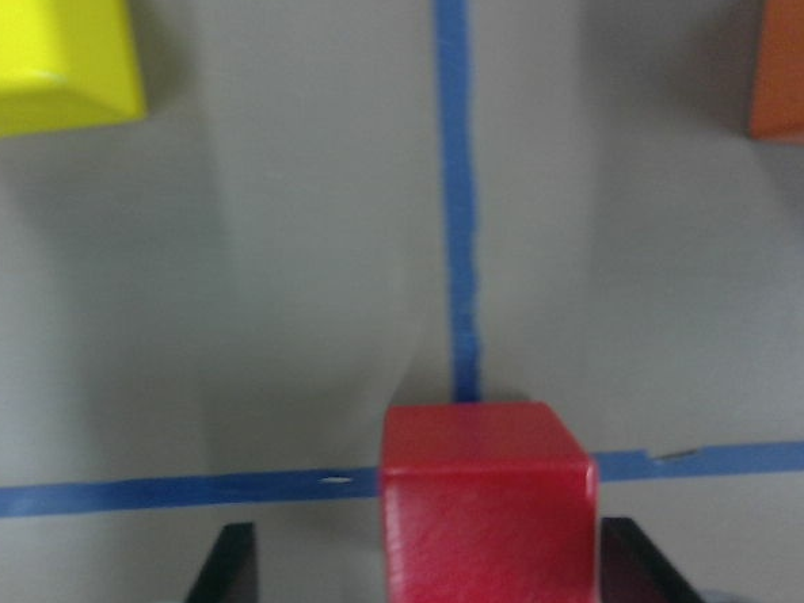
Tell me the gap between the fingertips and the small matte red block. Around 29 millimetres.
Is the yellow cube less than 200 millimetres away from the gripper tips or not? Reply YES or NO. YES.
